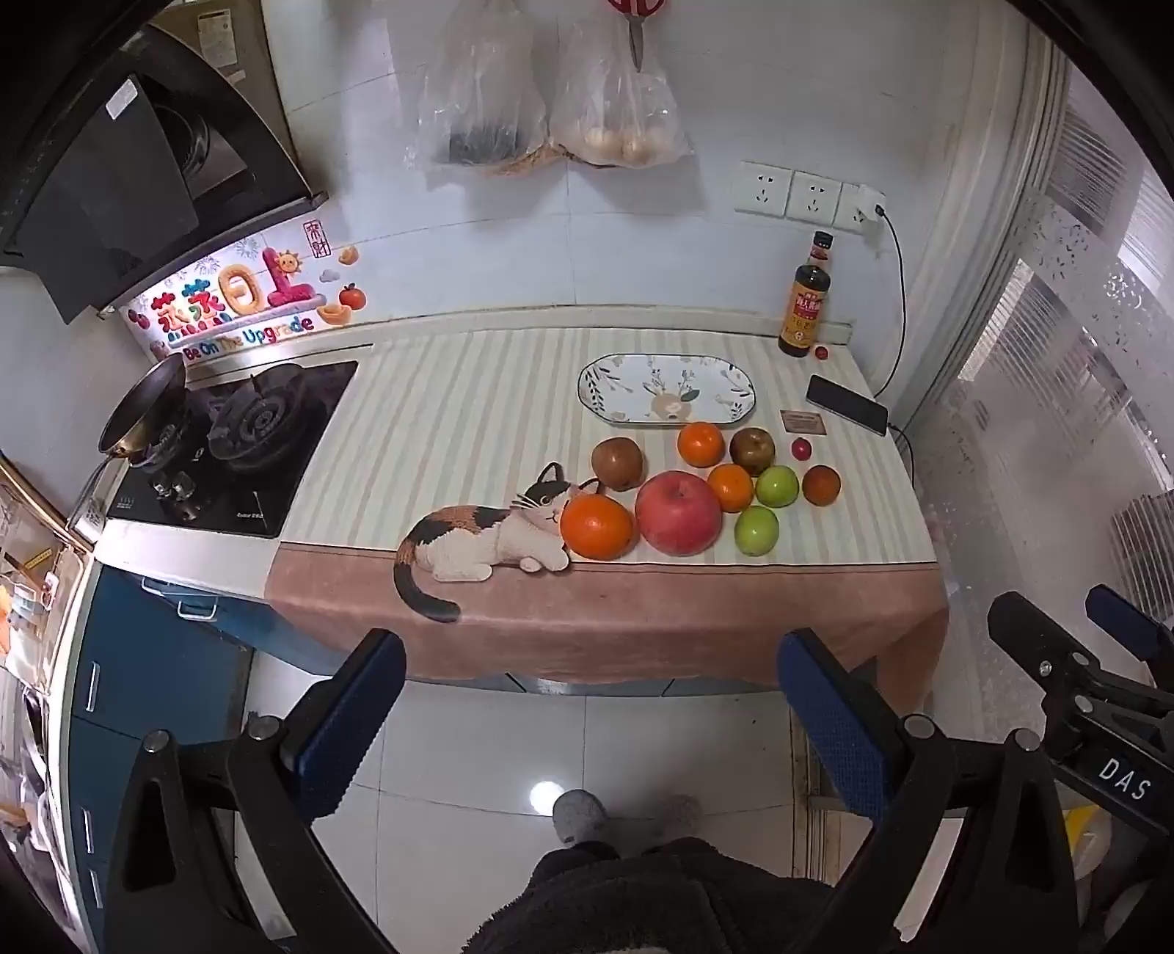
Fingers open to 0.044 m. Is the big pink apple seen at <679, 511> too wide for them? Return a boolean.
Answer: True
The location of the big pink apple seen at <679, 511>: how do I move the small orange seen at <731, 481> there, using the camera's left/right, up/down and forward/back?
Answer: Left 0.078 m, down 0.035 m and back 0.052 m.
